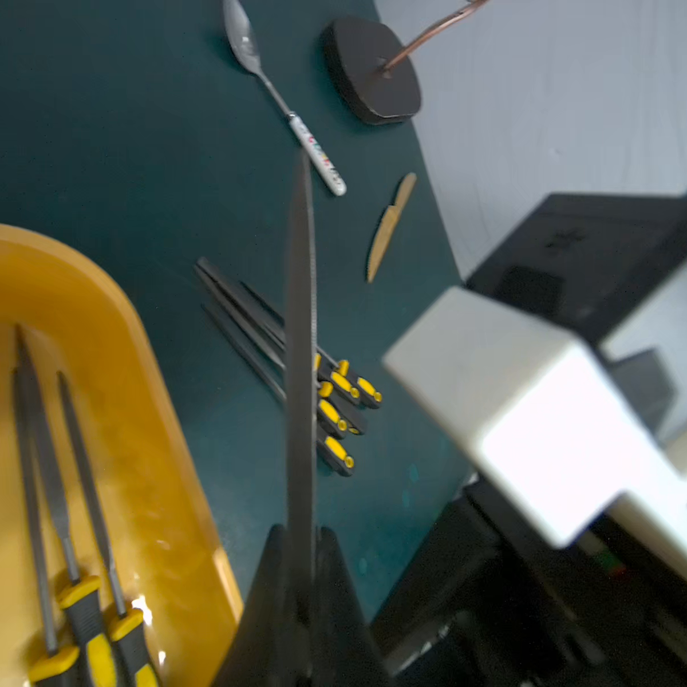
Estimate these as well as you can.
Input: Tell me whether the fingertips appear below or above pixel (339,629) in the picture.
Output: The fingertips appear above pixel (339,629) in the picture.
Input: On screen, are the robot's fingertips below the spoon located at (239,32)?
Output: Yes.
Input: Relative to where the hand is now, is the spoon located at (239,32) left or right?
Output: From what I can see, left.
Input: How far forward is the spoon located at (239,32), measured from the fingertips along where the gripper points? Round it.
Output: Roughly 34 centimetres ahead of the tips.
